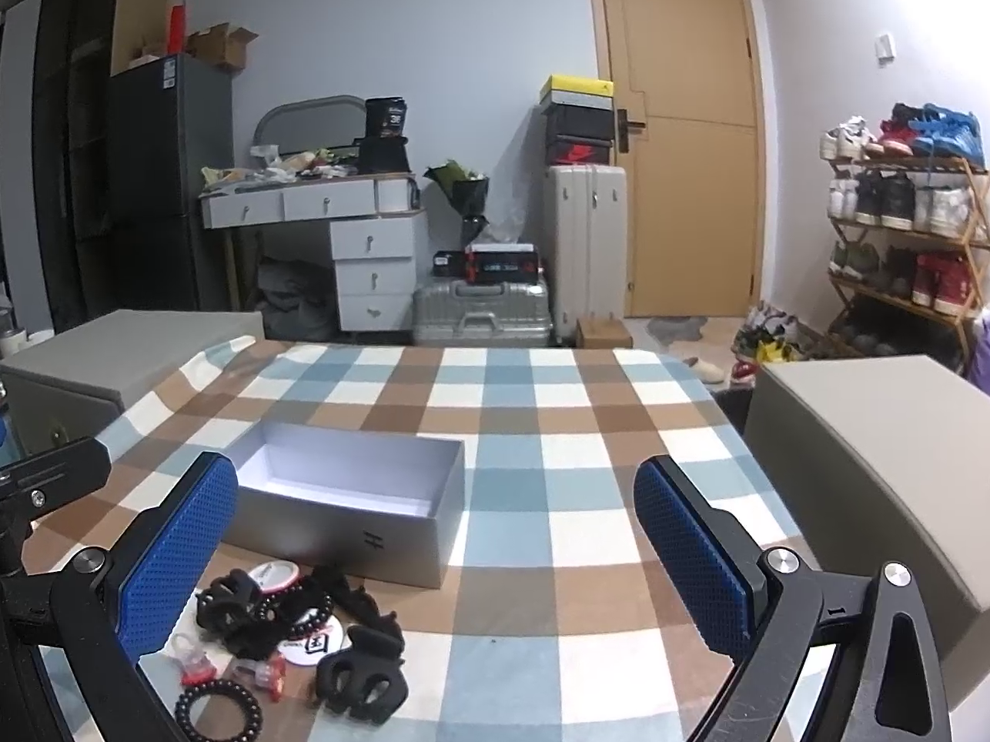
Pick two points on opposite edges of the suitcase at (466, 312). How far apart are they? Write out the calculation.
Real size: about 46.7 cm
Opposite edges: (414, 312), (550, 314)
Size in pixels = sqrt((550 - 414)^2 + (314 - 312)^2) = 136 px
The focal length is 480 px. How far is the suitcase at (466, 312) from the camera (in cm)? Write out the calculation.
Depth = focal length * real size / size in pixels = 480 * 46.7 / 136 = 164.8 cm
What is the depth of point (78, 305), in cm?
217.7
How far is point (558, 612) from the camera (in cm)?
25.1
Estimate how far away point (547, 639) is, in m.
0.231
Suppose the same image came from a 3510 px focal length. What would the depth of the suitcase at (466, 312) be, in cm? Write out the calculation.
Depth = focal length * real size / size in pixels = 3510 * 46.7 / 136 = 1205.3 cm
